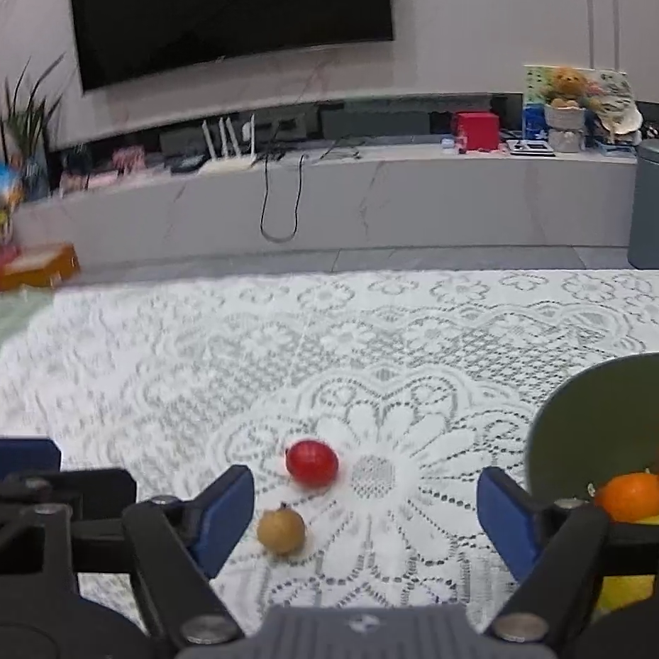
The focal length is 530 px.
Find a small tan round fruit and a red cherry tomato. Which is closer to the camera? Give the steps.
Small tan round fruit: at (281, 530), depth ≈ 27.2 cm
Red cherry tomato: at (312, 462), depth ≈ 31.6 cm
Comparison: 27.2 < 31.6
Answer: small tan round fruit
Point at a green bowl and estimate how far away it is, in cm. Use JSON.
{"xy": [608, 421], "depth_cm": 27.6}
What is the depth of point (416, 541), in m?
0.283
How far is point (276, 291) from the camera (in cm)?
57.9
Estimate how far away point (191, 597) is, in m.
0.063
